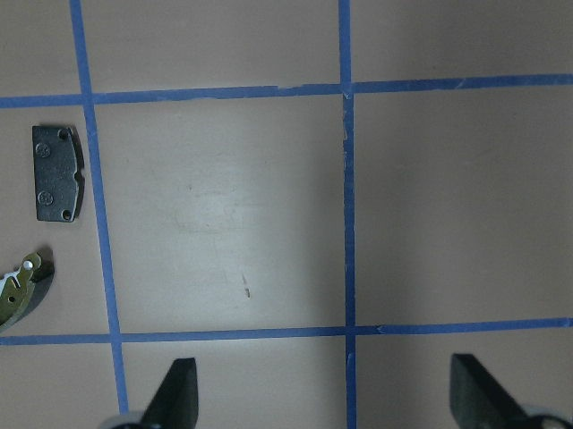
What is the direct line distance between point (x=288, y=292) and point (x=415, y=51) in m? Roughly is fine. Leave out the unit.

0.26

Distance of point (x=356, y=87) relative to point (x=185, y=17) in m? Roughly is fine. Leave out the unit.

0.16

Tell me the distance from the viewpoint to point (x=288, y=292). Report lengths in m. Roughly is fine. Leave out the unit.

0.42

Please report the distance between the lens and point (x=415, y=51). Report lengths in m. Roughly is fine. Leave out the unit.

0.37

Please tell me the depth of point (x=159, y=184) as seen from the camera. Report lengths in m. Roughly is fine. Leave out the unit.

0.40

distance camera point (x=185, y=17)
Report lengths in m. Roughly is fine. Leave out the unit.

0.37

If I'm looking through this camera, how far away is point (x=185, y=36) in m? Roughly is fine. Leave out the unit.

0.37

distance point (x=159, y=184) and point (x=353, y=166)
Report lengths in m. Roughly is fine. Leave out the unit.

0.19

